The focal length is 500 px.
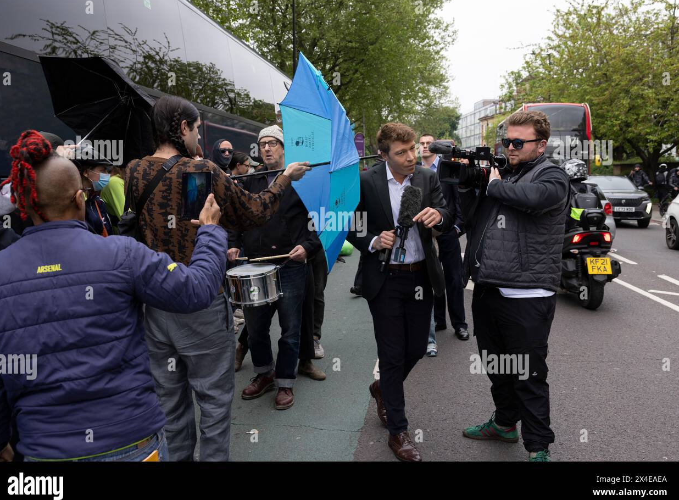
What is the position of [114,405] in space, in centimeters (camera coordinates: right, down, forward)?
(-73, 51, 162)

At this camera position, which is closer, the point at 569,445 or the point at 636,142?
the point at 569,445

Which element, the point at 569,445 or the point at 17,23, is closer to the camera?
the point at 569,445

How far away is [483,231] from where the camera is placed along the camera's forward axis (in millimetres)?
3201

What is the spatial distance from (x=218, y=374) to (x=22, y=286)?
1245mm

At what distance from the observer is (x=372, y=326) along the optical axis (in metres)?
6.08

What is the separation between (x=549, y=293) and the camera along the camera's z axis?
3.06 meters

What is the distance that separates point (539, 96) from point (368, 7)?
13394 mm

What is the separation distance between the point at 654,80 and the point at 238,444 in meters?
25.9

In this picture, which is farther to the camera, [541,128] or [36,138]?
[541,128]

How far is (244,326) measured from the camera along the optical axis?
541 cm

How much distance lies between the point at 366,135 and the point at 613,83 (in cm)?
1682

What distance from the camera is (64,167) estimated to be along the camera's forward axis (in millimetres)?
1569

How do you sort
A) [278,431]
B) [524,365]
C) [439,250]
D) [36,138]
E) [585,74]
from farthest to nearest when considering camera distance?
[585,74] → [439,250] → [278,431] → [524,365] → [36,138]

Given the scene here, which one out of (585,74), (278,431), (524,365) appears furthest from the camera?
(585,74)

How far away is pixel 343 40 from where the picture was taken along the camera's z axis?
2273 cm

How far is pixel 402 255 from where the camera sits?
3133 millimetres

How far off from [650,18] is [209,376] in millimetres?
28566

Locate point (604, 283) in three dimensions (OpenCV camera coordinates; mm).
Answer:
(3474, 442, 6529)

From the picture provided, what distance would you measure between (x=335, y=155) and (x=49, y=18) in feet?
11.0

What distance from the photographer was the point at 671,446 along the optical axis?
10.7ft

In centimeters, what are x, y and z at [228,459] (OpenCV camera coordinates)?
(-62, 118, 280)

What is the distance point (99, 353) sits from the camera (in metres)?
1.58
